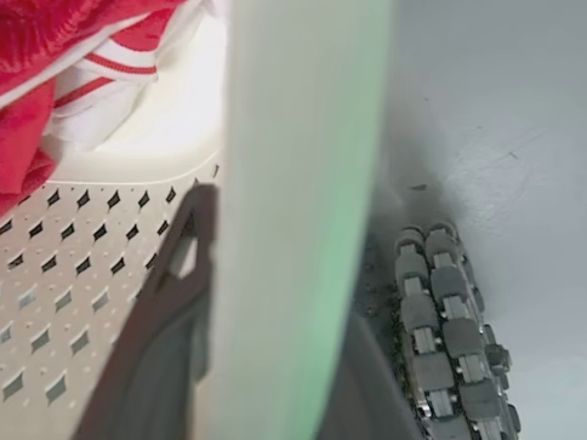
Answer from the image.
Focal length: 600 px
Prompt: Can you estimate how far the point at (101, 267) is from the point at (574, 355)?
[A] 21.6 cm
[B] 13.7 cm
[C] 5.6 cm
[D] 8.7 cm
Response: A

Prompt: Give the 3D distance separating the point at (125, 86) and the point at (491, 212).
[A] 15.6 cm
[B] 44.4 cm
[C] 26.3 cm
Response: A

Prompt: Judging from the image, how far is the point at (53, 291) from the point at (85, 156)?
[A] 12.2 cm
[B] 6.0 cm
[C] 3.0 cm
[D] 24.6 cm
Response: B

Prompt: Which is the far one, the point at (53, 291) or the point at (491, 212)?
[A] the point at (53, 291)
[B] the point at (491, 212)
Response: B

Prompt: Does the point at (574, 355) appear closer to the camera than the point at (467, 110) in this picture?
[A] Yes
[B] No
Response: B

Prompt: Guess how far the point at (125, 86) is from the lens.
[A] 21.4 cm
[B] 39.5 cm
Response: A

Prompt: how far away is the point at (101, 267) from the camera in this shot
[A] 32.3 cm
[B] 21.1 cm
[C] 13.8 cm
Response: B

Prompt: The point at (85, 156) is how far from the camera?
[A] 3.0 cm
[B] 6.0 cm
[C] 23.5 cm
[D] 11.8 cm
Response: C

